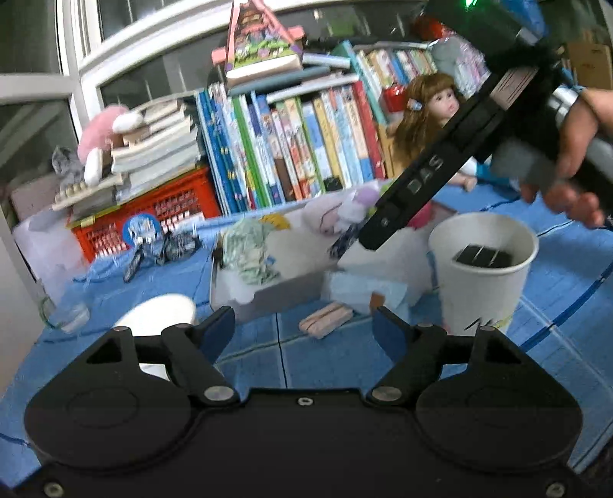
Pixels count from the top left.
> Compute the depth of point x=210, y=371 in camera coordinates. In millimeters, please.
69 millimeters
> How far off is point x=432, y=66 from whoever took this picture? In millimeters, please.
556 millimeters
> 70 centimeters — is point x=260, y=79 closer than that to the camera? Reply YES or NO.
YES
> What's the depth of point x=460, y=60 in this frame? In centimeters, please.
50 centimeters
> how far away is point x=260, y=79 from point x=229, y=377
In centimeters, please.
54 centimeters
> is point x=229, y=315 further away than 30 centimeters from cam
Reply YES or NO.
NO
